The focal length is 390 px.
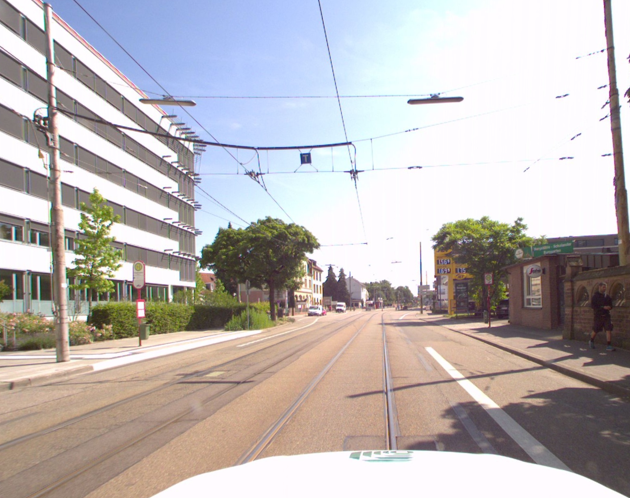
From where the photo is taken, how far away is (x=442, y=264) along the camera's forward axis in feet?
140

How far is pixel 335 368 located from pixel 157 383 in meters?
4.01

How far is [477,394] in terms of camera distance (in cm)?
605

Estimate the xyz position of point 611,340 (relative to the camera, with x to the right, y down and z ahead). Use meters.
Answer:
(8.47, 2.52, 9.90)

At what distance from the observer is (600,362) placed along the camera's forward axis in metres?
7.83

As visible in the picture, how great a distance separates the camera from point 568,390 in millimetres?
6118

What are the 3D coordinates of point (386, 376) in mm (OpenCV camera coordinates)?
(1588, 2782, 8317)

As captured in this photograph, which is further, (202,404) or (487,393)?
(202,404)

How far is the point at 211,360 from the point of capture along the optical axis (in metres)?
13.0

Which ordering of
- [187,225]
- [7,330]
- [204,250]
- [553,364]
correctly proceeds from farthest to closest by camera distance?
[187,225] → [204,250] → [553,364] → [7,330]

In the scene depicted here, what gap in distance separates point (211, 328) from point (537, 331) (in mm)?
24221

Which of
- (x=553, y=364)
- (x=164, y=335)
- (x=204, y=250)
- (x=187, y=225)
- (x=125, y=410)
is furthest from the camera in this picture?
(x=187, y=225)

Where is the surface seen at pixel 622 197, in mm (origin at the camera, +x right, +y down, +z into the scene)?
(9286, -1613, 10918)

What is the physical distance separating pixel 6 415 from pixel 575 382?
27.5ft

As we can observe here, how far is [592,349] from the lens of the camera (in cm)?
974

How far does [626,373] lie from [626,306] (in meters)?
3.49

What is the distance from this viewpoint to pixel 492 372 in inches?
318

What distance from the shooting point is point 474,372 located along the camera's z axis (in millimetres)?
8167

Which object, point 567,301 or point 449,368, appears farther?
point 567,301

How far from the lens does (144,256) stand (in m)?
38.7

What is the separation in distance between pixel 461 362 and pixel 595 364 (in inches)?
122

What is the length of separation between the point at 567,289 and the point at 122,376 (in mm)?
13993

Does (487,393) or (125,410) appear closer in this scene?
(487,393)
